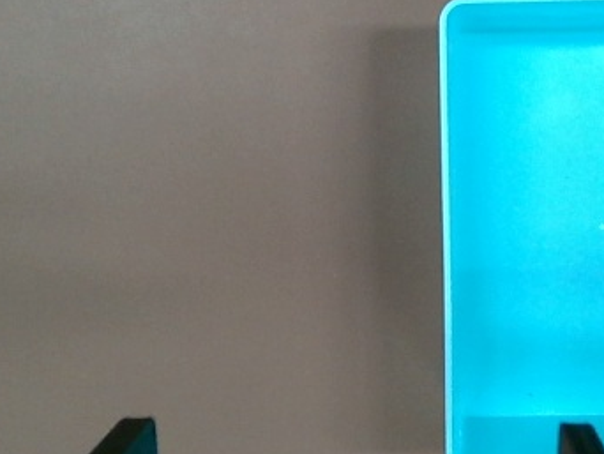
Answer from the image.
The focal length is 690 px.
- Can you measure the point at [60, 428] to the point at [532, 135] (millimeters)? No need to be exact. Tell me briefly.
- ~446 millimetres
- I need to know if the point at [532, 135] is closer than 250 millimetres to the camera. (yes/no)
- no
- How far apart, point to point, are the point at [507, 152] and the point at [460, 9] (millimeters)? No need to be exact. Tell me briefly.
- Somewhere around 133 millimetres.
